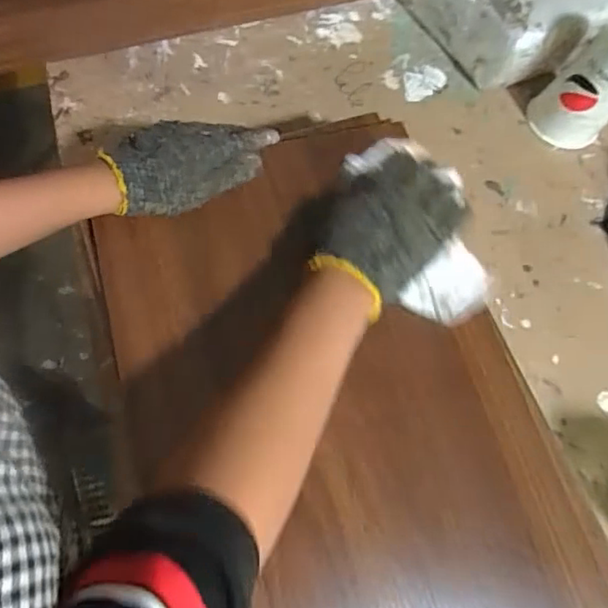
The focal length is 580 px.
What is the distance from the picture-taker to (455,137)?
2.385 ft

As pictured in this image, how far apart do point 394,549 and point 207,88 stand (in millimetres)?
530

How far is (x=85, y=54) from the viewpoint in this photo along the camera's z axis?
66.6 cm

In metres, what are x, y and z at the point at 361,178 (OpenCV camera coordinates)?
(0.049, -0.116, 0.529)

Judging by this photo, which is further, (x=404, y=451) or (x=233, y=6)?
(x=233, y=6)

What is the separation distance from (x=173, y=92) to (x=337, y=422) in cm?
44.7

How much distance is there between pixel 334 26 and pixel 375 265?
42.9 centimetres

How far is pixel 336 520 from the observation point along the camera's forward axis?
1.553 ft

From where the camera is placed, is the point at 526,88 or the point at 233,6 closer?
the point at 233,6

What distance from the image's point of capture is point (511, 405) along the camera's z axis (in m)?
0.519

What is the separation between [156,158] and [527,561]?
422 millimetres

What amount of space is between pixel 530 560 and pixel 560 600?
0.030 m

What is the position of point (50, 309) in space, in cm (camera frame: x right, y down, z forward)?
(-63.6, 1.2, 138.2)

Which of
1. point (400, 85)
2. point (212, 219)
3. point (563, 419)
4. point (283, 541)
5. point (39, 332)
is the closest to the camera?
point (283, 541)

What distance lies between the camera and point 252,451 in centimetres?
35.8

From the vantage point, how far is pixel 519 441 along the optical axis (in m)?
0.513

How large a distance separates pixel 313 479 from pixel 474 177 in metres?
0.424

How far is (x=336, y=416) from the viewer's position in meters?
0.482

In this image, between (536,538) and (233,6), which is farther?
(233,6)

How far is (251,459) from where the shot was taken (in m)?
0.355

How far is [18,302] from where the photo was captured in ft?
4.498

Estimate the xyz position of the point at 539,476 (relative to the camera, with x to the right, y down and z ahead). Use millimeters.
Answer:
(179, 129, 512)

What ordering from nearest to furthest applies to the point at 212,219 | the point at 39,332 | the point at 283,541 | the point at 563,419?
the point at 283,541 → the point at 212,219 → the point at 563,419 → the point at 39,332
